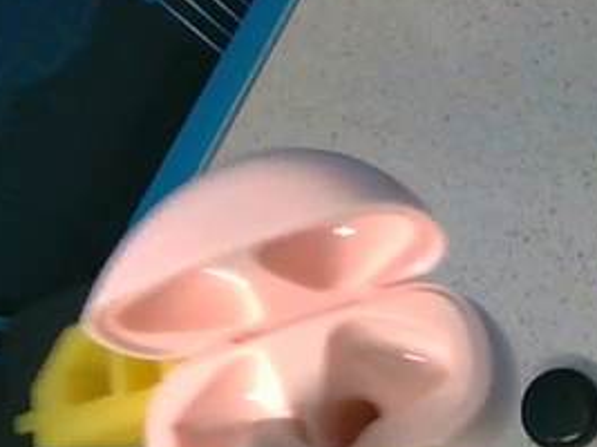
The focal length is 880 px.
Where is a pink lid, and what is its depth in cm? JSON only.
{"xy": [271, 242], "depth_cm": 10.8}
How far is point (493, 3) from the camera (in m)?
0.687
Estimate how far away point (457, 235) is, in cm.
60.8
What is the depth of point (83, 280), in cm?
79.3
